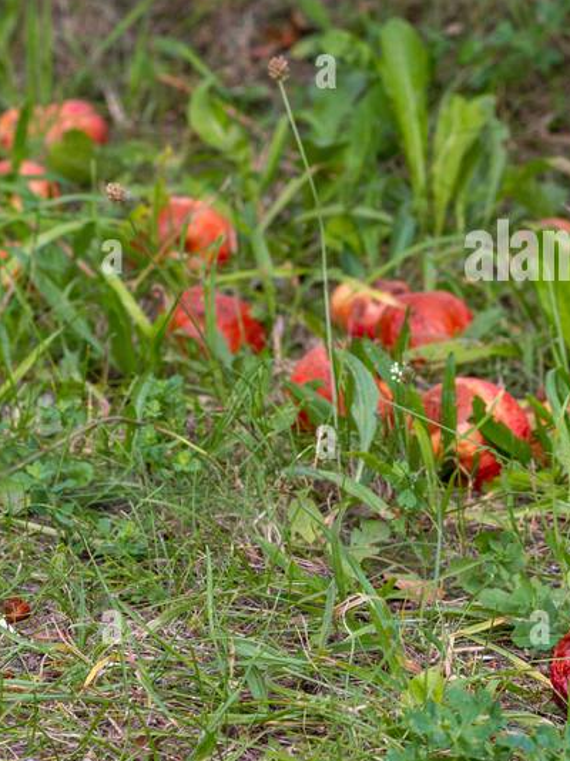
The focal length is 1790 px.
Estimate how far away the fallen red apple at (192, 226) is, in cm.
313.3
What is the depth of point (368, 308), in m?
2.93
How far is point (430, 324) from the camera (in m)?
2.90
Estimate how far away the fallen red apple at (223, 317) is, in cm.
293.6
